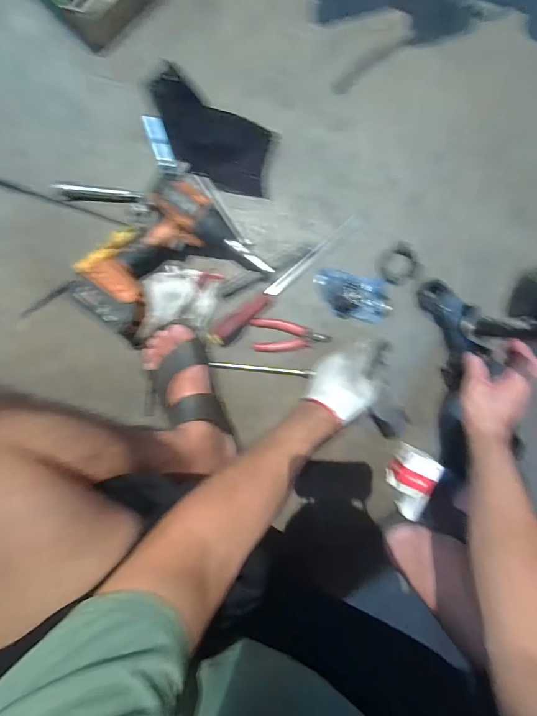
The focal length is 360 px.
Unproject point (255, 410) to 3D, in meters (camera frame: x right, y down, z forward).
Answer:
(-0.023, 0.090, 0.610)

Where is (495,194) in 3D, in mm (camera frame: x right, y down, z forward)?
(359, -258, 562)

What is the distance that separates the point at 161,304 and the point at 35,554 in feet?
1.300

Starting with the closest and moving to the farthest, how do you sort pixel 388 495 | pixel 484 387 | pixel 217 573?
pixel 217 573 → pixel 484 387 → pixel 388 495

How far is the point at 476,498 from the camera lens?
421 mm

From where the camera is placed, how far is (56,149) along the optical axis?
1.877ft

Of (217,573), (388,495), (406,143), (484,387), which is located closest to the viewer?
(217,573)

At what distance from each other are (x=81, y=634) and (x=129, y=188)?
575 mm

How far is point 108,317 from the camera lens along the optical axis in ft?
1.729

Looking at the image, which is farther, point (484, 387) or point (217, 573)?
point (484, 387)

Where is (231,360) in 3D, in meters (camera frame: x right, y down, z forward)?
(-0.062, 0.004, 0.601)

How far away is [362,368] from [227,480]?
0.794ft

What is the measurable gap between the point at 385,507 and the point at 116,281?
57.0 cm

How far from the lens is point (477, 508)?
1.347 ft

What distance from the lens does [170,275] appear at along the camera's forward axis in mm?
549

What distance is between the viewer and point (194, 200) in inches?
20.47

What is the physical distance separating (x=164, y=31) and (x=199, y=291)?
15.81 inches

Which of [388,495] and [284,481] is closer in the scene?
[284,481]

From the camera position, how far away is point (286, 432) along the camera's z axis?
16.13 inches

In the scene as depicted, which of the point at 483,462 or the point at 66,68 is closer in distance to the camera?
the point at 483,462

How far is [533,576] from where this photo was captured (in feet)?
1.103

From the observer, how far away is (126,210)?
56.9cm

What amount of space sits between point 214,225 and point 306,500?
1.584ft
